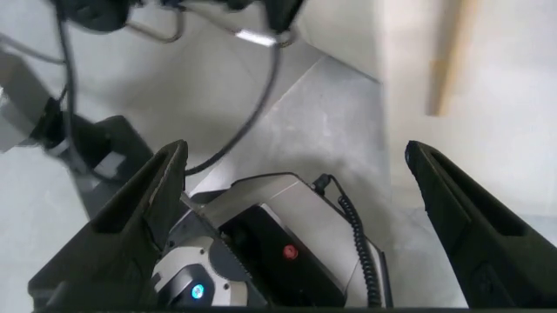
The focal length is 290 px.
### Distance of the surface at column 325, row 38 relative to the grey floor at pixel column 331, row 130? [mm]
about 266mm

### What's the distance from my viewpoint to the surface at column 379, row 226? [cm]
about 74.0cm

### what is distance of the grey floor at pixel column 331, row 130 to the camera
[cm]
about 88.8cm

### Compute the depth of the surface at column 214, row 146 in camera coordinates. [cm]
about 93.6cm

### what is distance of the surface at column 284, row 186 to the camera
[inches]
about 25.0in

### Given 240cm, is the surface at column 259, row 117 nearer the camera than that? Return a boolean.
true

